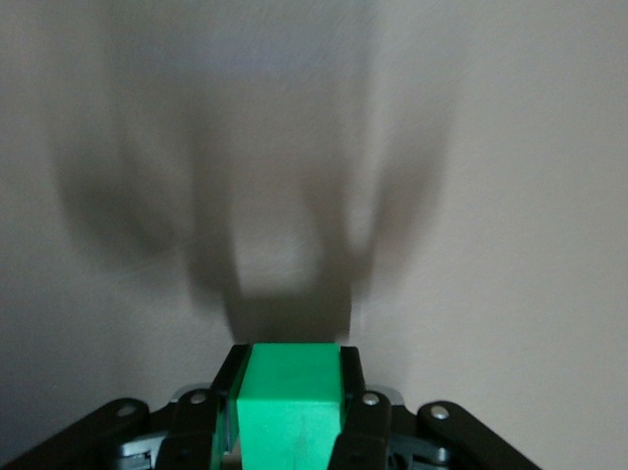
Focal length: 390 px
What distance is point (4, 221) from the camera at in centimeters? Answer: 15.0 centimeters.
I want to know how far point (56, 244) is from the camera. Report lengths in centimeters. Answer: 15.3 centimeters.
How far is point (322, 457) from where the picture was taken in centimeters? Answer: 12.0 centimeters.
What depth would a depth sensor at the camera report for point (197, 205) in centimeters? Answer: 14.9 centimeters.
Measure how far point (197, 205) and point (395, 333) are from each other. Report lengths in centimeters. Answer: 9.8 centimeters.
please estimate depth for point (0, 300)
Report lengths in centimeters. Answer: 16.2 centimeters.
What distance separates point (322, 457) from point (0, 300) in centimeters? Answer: 14.5 centimeters.
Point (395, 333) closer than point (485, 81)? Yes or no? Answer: No.
